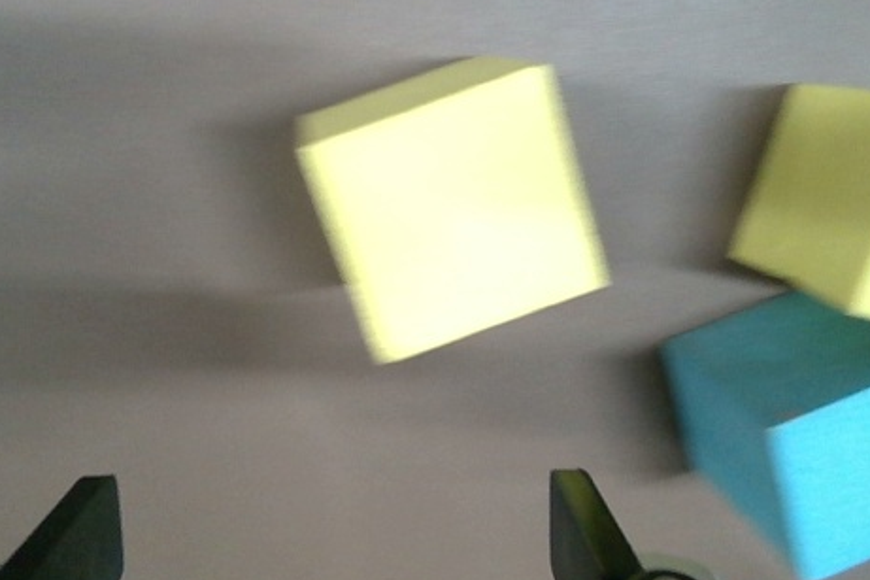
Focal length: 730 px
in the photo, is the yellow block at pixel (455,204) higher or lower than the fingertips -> The yellow block at pixel (455,204) is higher in the photo.
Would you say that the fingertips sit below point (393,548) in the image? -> No.
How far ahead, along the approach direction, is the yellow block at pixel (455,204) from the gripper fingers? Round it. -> 0.02 m or so.
